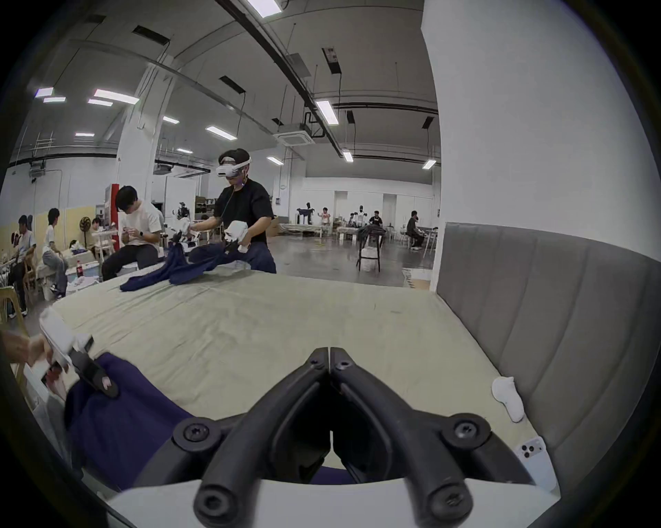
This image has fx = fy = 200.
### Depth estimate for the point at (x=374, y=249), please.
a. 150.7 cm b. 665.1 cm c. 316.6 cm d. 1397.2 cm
c

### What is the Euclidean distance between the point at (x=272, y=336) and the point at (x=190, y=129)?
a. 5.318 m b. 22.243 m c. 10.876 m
c

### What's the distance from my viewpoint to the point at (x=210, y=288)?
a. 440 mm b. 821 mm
b

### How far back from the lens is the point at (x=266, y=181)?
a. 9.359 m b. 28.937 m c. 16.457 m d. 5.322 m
a

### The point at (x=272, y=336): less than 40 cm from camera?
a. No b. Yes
a

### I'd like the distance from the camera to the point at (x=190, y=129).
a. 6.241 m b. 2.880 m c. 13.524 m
a

